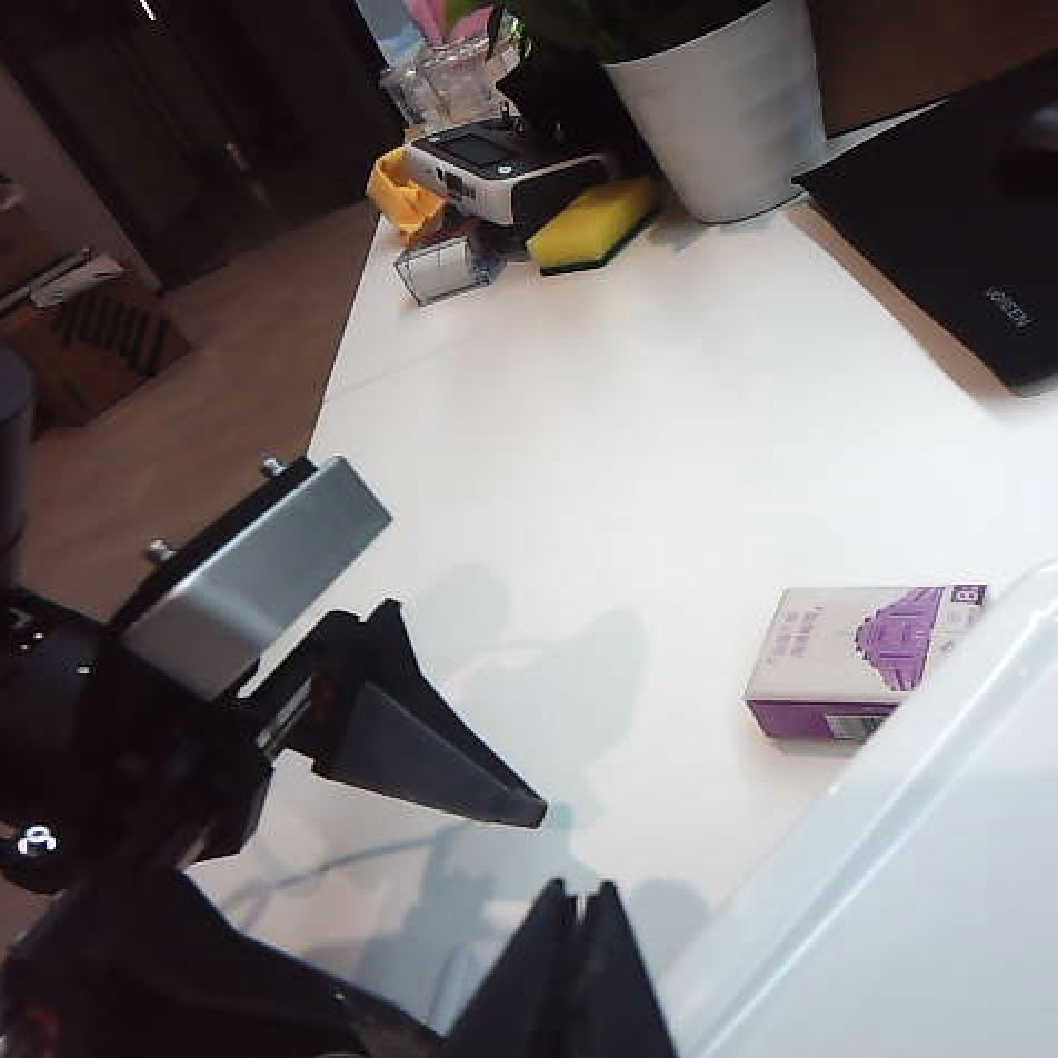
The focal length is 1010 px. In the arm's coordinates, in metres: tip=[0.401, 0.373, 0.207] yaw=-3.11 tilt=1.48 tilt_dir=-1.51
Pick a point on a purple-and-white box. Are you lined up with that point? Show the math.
Purple-and-white box: at (847, 654)
Where the gripper would land if it went straight down: below the picture
Error right in the picture ~ 0.010 m
Error up in the picture ~ 0.191 m
Picture right, in the arm's axes = (cos(yaw), sin(yaw)) = (cos(-3.11), sin(-3.11)) = (-1.000, -0.032)
Picture up, in the arm's axes = (-sin(yaw), cos(yaw)) = (0.032, -1.000)
Move = error right * picture right + error up * picture up = 0.010 * (-1.000, -0.032) + 0.191 * (0.032, -1.000) = (-0.004, -0.191) m
Goal = tip + move = (0.401, 0.373) + (-0.004, -0.191) = (0.397, 0.182) m
Distance to move = sqrt((-0.004)**2 + (-0.191)**2) = 0.191 m
Lined up (within 0.02 m)? 0.191 >= 0.02, so no
